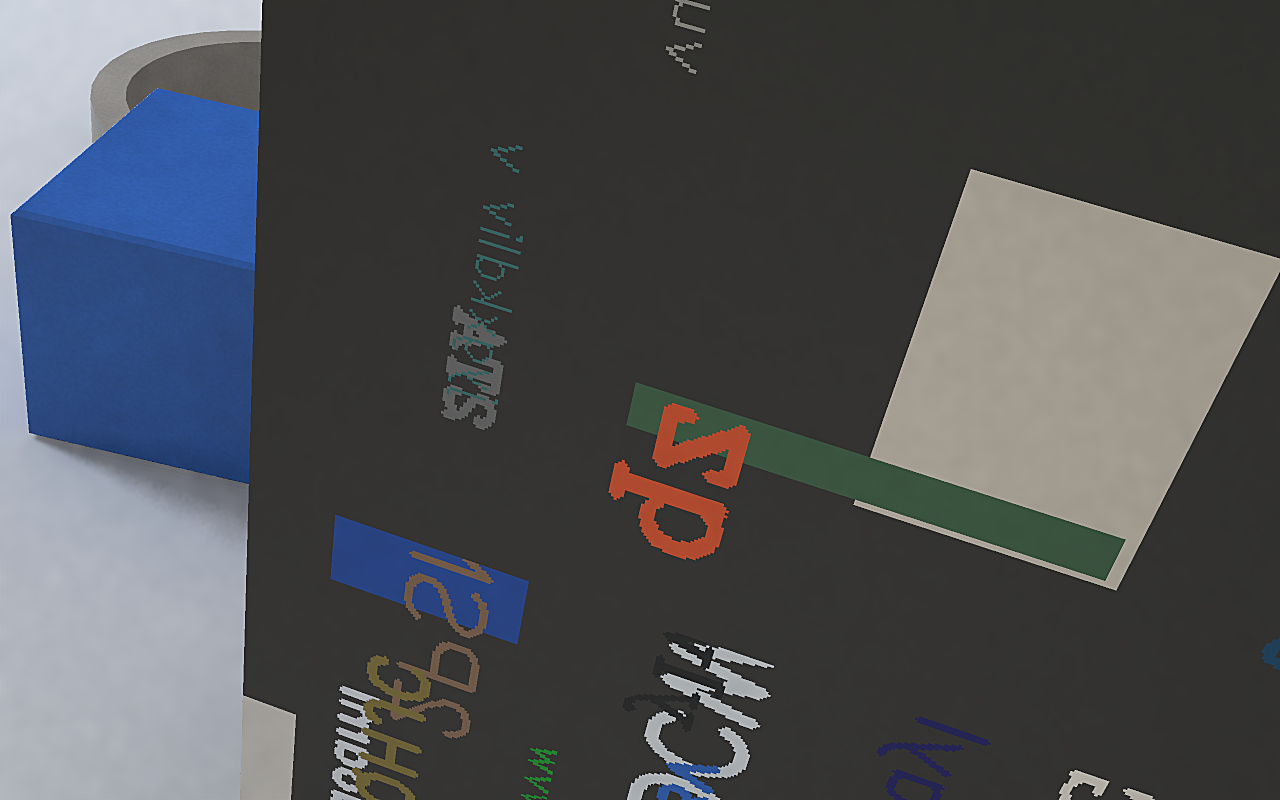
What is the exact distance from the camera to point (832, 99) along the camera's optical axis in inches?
3.82

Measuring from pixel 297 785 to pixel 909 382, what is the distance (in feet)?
0.287

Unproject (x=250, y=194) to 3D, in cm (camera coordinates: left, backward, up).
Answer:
(7.2, -25.8, 3.8)

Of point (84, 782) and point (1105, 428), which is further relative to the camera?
point (84, 782)

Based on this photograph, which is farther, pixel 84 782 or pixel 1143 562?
pixel 84 782

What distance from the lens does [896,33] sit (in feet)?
0.307

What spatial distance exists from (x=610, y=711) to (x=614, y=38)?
0.217 ft

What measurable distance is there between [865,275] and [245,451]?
0.183 meters

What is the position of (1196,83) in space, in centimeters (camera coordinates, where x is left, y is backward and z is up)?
(-3.6, -9.0, 2.0)

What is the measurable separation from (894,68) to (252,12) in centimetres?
40.0

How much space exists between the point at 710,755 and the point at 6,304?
0.740ft

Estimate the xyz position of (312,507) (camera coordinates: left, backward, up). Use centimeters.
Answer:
(3.1, -13.2, -1.0)

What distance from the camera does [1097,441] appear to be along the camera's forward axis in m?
0.105

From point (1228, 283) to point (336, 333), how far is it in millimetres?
71

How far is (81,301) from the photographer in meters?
0.247

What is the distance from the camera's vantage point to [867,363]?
0.351ft

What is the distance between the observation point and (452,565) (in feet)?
0.428

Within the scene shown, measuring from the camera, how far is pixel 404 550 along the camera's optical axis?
131 mm

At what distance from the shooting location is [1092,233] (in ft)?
0.317

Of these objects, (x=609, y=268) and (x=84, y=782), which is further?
(x=84, y=782)

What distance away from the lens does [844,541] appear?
0.116 meters
